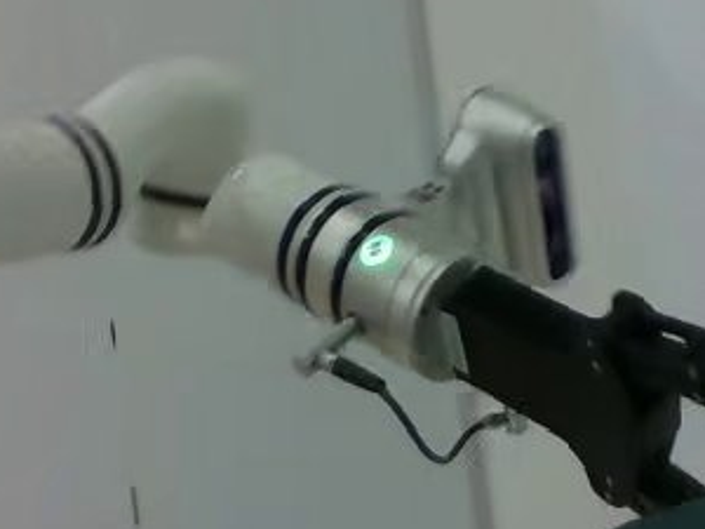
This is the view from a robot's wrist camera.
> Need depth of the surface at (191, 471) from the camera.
1.39 metres.
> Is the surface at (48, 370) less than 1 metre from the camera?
No.
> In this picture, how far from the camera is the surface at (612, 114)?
1.02 metres.
